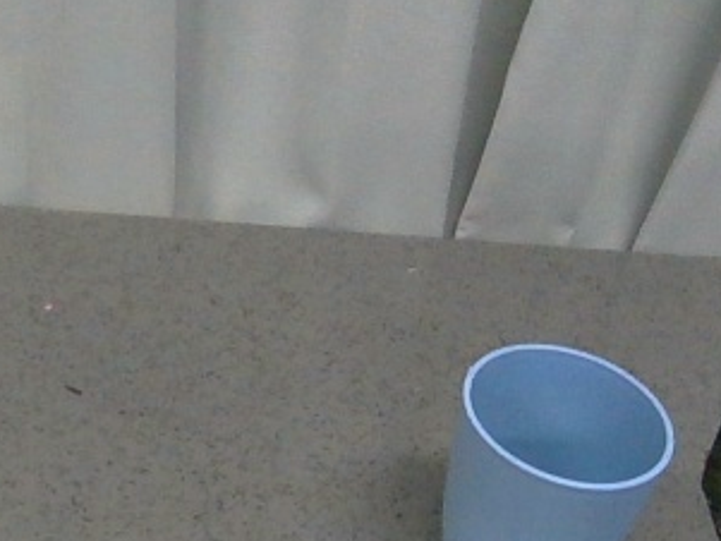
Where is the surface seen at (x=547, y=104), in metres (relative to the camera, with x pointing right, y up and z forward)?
(0.116, 0.105, 0.629)

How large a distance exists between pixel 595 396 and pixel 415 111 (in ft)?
0.881

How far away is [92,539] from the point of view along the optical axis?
0.419 m

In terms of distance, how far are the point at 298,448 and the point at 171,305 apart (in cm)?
13.8

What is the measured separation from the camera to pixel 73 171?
2.077 feet

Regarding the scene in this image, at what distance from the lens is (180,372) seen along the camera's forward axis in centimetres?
52.5

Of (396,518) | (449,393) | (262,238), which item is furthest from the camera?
(262,238)

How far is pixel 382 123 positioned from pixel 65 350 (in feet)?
0.825

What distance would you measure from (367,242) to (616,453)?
11.53 inches

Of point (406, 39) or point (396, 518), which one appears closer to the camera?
point (396, 518)

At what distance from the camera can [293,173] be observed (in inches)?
25.84

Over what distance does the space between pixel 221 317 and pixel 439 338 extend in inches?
5.18

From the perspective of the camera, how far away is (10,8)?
567 mm

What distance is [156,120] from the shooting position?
24.22 inches

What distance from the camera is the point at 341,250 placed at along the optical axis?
2.151 ft

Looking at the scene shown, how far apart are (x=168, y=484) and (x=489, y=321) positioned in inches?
9.56

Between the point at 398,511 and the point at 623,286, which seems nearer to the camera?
the point at 398,511

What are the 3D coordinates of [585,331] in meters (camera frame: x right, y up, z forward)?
(0.137, -0.038, 0.621)

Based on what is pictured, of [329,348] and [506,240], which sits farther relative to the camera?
[506,240]

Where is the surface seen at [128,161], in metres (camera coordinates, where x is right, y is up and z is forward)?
(-0.157, 0.074, 0.632)

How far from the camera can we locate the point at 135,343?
0.539 m

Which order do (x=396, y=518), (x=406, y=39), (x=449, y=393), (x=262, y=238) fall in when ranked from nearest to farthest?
(x=396, y=518)
(x=449, y=393)
(x=406, y=39)
(x=262, y=238)

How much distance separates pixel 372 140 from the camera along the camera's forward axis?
0.638 metres
